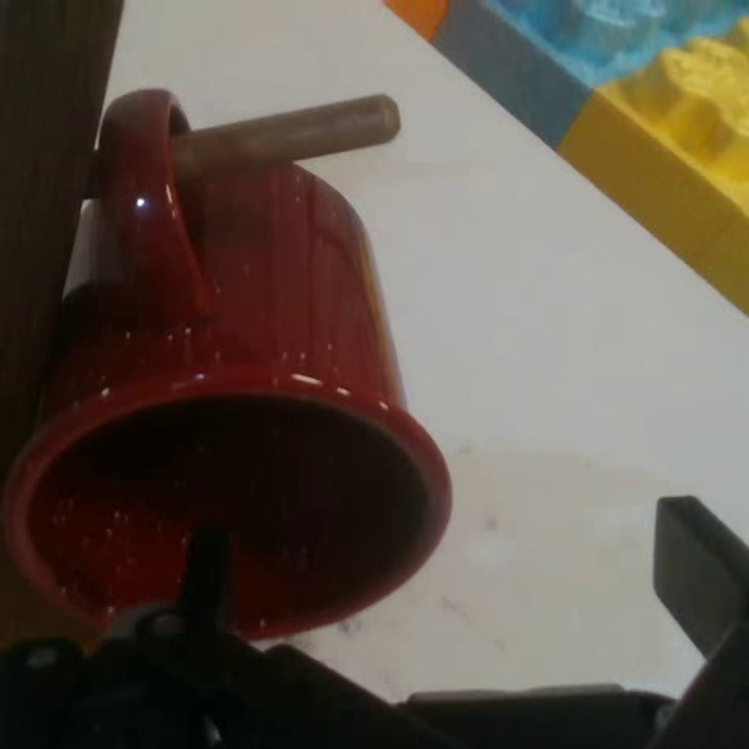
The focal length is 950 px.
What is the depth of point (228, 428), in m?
0.291
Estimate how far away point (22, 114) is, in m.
0.173
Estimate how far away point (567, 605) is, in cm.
34.3
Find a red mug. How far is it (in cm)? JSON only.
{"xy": [224, 387], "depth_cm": 18.8}
